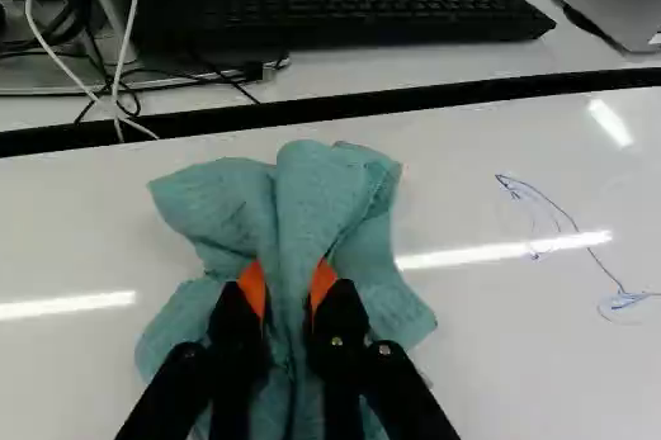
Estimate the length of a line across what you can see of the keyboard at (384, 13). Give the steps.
Real size: about 42.8 cm
Opposite edges: (142, 15), (539, 12)
Size in pixels = sqrt((539 - 142)^2 + (15 - 12)^2) = 397 px
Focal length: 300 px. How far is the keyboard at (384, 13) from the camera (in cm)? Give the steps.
Depth = focal length * real size / size in pixels = 300 * 42.8 / 397 = 32.3 cm
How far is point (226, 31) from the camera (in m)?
0.296
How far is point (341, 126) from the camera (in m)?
0.283
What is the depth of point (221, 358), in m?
0.109
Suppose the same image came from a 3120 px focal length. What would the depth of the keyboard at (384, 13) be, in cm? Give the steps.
Depth = focal length * real size / size in pixels = 3120 * 42.8 / 397 = 336.4 cm
